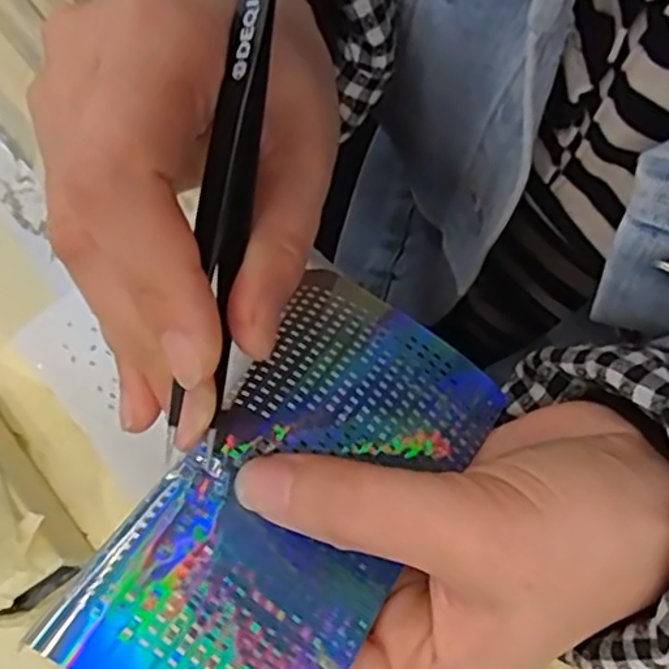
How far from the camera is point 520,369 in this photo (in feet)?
0.761

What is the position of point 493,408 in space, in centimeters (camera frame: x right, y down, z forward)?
(4.6, 2.2, 21.6)

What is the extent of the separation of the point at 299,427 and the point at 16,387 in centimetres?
13.6

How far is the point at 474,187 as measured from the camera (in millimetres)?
298

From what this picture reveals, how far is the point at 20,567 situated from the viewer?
0.755 ft

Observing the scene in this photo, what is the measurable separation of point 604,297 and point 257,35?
130 millimetres

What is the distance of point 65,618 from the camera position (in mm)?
164

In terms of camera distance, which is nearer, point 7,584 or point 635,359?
point 635,359

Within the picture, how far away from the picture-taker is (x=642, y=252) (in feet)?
0.716

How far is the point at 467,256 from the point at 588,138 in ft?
0.320

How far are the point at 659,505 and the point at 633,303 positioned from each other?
0.270 ft

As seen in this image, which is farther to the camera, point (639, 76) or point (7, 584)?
point (7, 584)

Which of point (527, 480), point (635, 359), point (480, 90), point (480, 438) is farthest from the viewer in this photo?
point (480, 90)

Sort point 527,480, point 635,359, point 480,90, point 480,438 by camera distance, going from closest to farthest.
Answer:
point 527,480, point 635,359, point 480,438, point 480,90

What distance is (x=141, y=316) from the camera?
16.6cm

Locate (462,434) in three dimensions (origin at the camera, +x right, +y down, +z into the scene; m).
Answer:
(0.036, 0.029, 0.212)

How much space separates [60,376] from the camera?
11.31 inches

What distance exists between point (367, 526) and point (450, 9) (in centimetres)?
17.3

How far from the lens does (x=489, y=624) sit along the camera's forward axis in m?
0.173

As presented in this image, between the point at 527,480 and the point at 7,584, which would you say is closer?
the point at 527,480

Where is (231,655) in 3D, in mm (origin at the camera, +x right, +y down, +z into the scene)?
(-23, 74, 168)

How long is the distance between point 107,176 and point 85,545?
0.164m

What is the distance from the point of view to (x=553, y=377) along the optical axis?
21.6 cm
